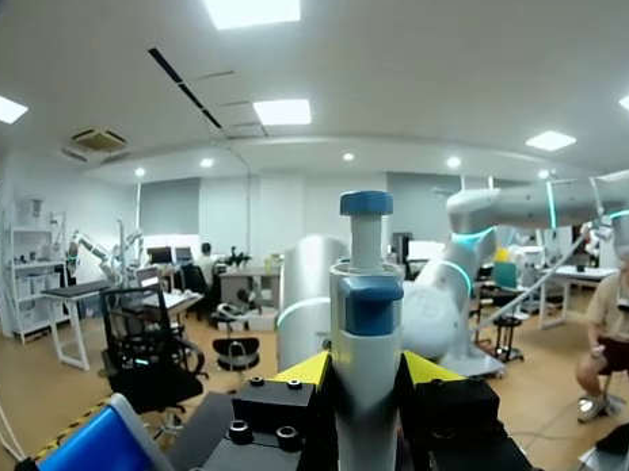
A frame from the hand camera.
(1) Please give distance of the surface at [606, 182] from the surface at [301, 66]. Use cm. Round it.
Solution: approximately 239 centimetres
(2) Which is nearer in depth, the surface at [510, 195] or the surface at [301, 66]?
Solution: the surface at [510, 195]
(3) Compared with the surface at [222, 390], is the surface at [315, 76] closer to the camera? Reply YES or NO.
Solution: NO
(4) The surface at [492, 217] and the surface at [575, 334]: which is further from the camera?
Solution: the surface at [575, 334]
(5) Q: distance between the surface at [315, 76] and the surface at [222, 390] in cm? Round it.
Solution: approximately 281 centimetres
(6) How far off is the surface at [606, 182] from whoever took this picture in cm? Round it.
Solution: approximately 34 centimetres
